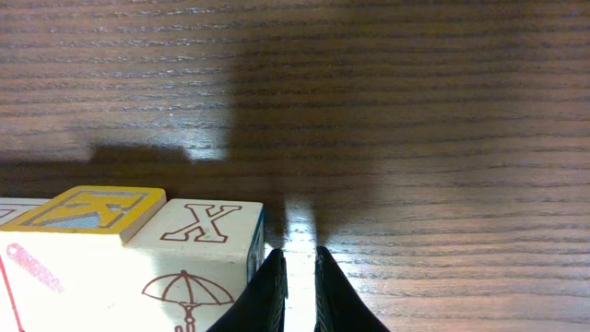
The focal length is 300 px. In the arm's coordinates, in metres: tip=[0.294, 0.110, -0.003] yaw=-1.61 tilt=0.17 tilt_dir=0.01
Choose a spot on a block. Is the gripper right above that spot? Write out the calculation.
Block: at (62, 240)
Where the gripper would land: (292, 258)
Error right in the image ≈ -0.056 m
Error up in the image ≈ 0.021 m
Image right, in the arm's axes = (cos(yaw), sin(yaw)) = (cos(-1.61), sin(-1.61)) = (-0.039, -0.999)
Image up, in the arm's axes = (-sin(yaw), cos(yaw)) = (0.999, -0.039)
Move = error right × image right + error up × image up = -0.056 × (-0.039, -0.999) + 0.021 × (0.999, -0.039) = (0.023, 0.055) m
New position = tip + move = (0.294, 0.110) + (0.023, 0.055) = (0.317, 0.165) m
Distance to move = √(0.023² + 0.055²) = 0.060 m
Lined up (within 0.02 m)? 0.060 ≥ 0.02, so no
